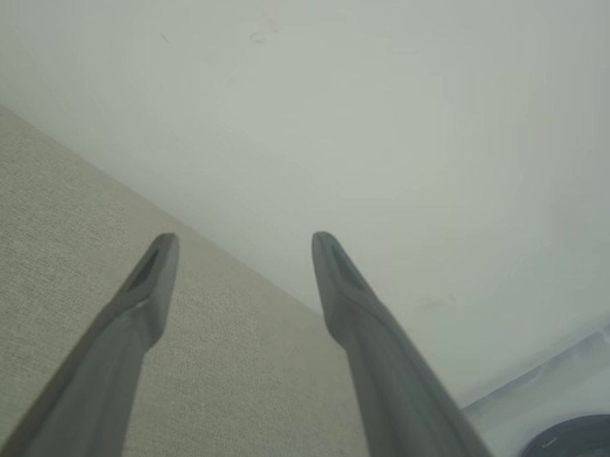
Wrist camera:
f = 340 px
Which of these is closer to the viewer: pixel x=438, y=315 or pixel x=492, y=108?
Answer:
Pixel x=492, y=108
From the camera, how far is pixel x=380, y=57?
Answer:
~57.2 cm
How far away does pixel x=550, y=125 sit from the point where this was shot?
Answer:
~72.3 cm
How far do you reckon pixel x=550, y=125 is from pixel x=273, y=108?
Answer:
~56.2 cm
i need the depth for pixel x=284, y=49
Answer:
~52.8 cm
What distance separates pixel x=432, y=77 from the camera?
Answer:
~61.3 cm
